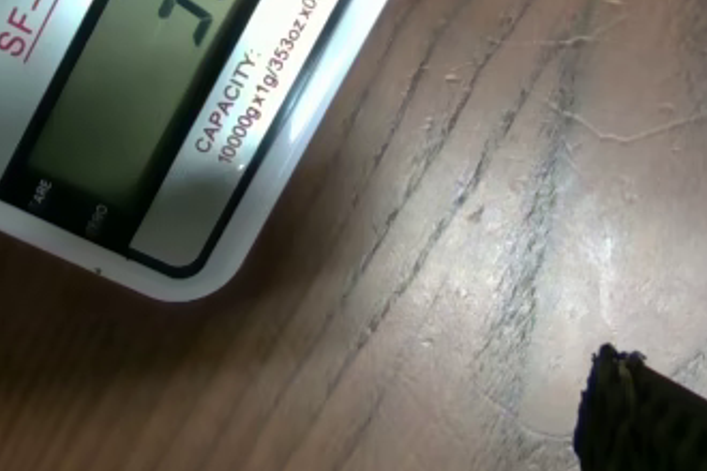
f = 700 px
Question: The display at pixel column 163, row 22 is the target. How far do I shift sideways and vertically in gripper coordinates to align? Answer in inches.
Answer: left 0.6 in; up 1.6 in

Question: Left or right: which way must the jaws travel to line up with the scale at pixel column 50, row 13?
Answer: left

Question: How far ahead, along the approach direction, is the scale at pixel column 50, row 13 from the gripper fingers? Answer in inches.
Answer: roughly 1.7 in

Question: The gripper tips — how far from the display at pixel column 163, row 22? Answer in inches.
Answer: roughly 2.5 in

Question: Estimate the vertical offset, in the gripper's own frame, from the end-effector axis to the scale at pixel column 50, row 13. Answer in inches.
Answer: up 1.7 in

